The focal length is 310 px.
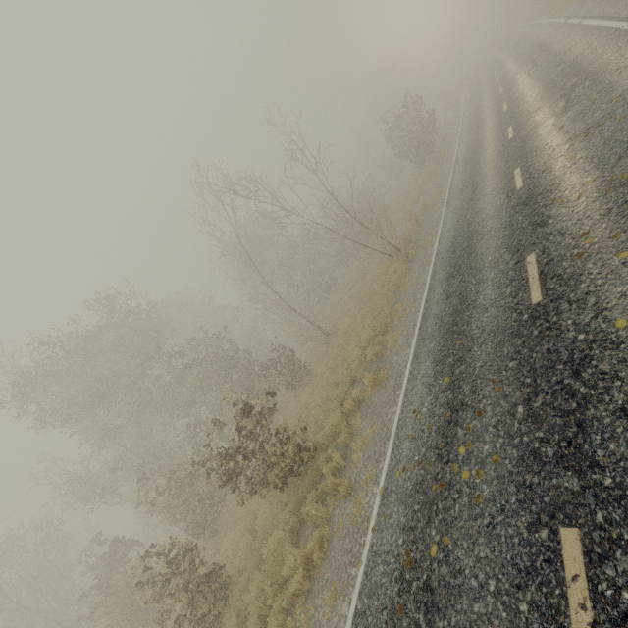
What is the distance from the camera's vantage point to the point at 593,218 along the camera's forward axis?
17.7ft

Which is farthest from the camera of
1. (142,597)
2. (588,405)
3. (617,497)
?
(142,597)

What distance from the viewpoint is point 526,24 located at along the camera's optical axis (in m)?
27.8

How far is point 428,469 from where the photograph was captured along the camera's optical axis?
5312 millimetres

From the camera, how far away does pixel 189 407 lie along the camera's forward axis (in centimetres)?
2070

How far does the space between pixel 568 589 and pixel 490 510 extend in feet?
3.57

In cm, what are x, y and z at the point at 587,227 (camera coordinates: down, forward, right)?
(-149, 539, 469)

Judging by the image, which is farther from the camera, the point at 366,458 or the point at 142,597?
the point at 142,597

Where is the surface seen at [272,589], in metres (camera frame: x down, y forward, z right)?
(6.66, 7.59, -1.01)

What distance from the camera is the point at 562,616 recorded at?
273cm

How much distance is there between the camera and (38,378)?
16.4 metres

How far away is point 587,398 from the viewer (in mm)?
3660

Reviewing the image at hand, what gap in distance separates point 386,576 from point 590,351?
434 centimetres

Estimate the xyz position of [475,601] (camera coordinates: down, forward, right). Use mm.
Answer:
(3137, 3420, 1758)

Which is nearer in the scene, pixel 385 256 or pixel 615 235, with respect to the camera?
pixel 615 235

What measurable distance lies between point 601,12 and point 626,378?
674 inches

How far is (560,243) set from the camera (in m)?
5.73

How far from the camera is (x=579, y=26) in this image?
1320 cm

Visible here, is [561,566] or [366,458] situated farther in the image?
[366,458]

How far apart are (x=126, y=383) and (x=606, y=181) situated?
66.1 ft

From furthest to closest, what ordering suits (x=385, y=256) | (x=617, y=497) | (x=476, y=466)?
(x=385, y=256), (x=476, y=466), (x=617, y=497)

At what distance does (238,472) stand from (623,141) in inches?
476
